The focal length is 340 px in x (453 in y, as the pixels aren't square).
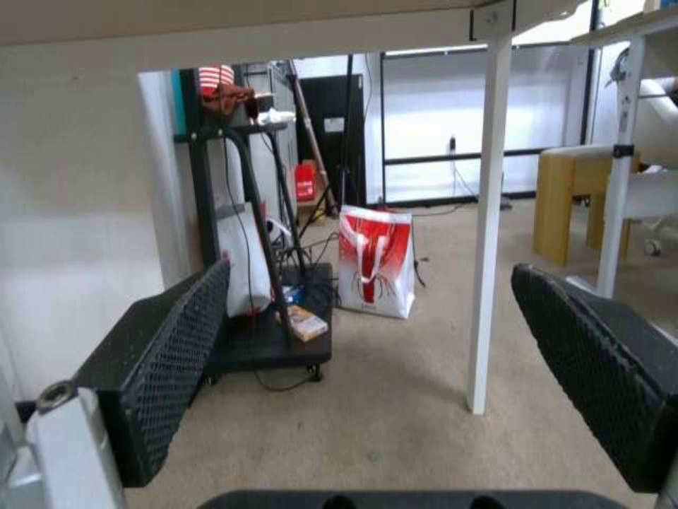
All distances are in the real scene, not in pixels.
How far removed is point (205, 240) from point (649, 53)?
4.807ft

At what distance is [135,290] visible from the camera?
3.018 ft

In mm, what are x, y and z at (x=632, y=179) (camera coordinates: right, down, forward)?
(1045, -212, 1204)

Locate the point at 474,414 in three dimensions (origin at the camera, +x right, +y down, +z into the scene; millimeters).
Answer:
(359, 310, 907)

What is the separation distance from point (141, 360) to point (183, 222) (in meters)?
1.069

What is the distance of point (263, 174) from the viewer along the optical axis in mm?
1842

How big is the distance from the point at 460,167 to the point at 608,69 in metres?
1.138

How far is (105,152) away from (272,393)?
2.151ft

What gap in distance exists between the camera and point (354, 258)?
1.367m

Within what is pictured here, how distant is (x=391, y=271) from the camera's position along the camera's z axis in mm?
1320

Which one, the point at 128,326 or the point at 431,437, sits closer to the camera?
the point at 128,326

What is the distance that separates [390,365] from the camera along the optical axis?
3.657 ft

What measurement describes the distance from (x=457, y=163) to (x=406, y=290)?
6.083 feet

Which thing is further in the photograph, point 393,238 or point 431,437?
point 393,238

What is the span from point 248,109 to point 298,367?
629 mm

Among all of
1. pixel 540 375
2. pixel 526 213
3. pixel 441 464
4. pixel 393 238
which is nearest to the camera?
pixel 441 464

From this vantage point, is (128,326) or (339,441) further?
(339,441)

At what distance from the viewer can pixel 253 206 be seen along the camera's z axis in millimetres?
997

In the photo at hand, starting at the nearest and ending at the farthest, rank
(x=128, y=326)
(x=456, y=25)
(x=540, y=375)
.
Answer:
(x=128, y=326) < (x=456, y=25) < (x=540, y=375)

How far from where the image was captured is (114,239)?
2.908 feet

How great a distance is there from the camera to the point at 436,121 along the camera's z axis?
2882mm

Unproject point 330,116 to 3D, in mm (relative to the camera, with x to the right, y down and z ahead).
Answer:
(-70, -862, 2777)

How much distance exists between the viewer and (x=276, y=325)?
3.931 ft
